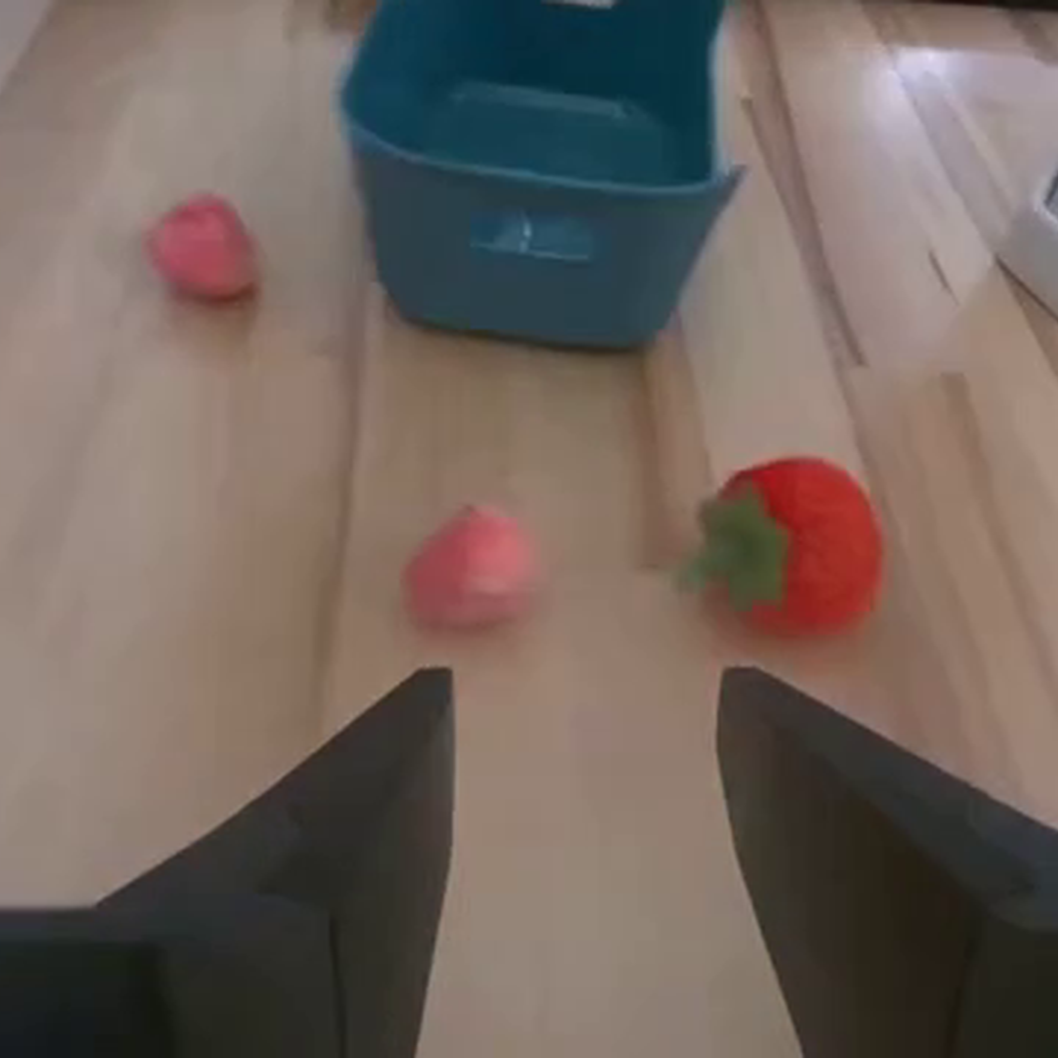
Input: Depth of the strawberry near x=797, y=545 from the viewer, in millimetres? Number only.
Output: 199
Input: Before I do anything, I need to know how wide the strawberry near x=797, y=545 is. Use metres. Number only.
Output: 0.04
